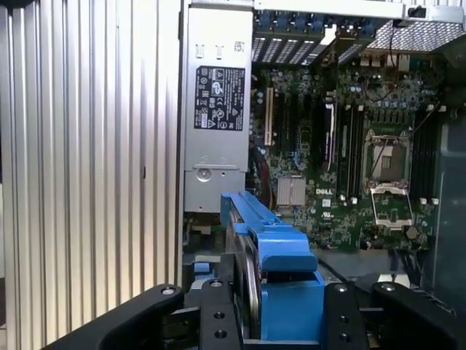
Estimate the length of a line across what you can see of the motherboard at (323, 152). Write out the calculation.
True size ~ 28.9 cm
Endpoints: (260, 152), (437, 152)
Apparent size = 437 - 260 = 177 px
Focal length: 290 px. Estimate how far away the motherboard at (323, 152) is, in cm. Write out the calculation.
Distance from the camera = focal length * true size / apparent size = 290 * 28.9 / 177 = 47.4 cm
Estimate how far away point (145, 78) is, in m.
0.454
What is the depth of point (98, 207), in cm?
46.1
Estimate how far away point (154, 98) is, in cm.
45.7
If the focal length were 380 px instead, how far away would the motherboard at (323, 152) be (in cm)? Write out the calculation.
Distance from the camera = focal length * true size / apparent size = 380 * 28.9 / 177 = 62.0 cm
